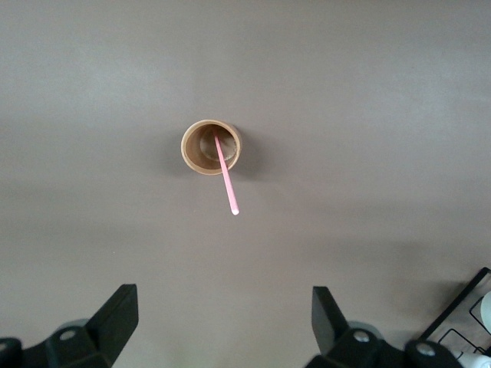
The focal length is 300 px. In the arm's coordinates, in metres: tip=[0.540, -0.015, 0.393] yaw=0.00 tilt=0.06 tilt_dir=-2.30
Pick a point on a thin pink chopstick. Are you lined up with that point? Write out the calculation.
Thin pink chopstick: pixel (234, 207)
Where the gripper would land: (247, 183)
Offset right in the picture ≈ -0.010 m
Offset up in the picture ≈ 0.004 m
Picture right, in the arm's axes = (cos(yaw), sin(yaw)) = (cos(0.00), sin(0.00)) = (1.000, 0.000)
Picture up, in the arm's axes = (-sin(yaw), cos(yaw)) = (0.000, 1.000)
Move = offset right * picture right + offset up * picture up = -0.010 * (1.000, 0.000) + 0.004 * (0.000, 1.000) = (-0.010, 0.004) m
Goal = tip + move = (0.540, -0.015) + (-0.010, 0.004) = (0.530, -0.011) m
Distance to move = sqrt((-0.010)^2 + 0.004^2) = 0.011 m
Lined up (within 0.02 m)? 0.011 < 0.02, so yes
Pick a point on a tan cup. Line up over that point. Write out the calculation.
Tan cup: pixel (198, 147)
Where the gripper would land: (247, 183)
Offset right in the picture ≈ -0.083 m
Offset up in the picture ≈ 0.068 m
Picture right, in the arm's axes = (cos(yaw), sin(yaw)) = (cos(0.00), sin(0.00)) = (1.000, 0.000)
Picture up, in the arm's axes = (-sin(yaw), cos(yaw)) = (0.000, 1.000)
Move = offset right * picture right + offset up * picture up = -0.083 * (1.000, 0.000) + 0.068 * (0.000, 1.000) = (-0.083, 0.068) m
Goal = tip + move = (0.540, -0.015) + (-0.083, 0.068) = (0.457, 0.053) m
Distance to move = sqrt((-0.083)^2 + 0.068^2) = 0.107 m
Lined up before moving (within 0.02 m)? 0.107 >= 0.02, so no
